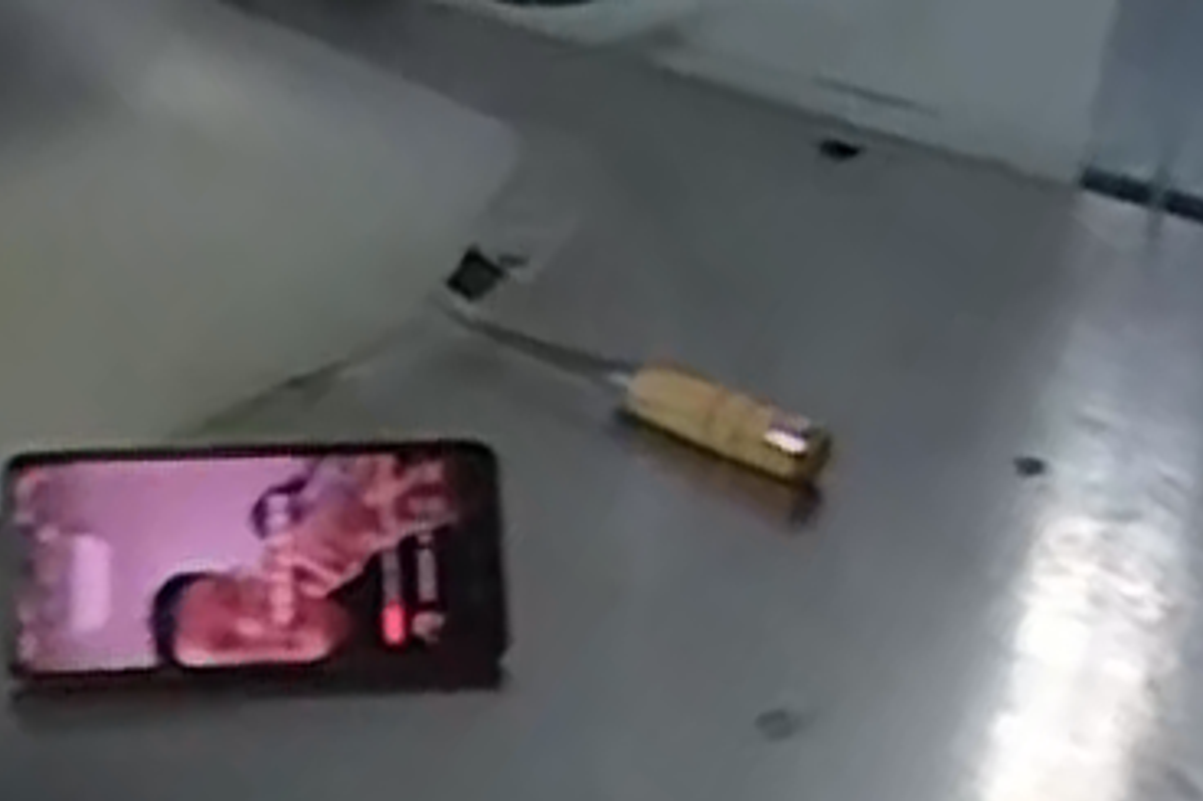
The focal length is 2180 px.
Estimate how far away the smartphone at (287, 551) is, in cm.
70.8
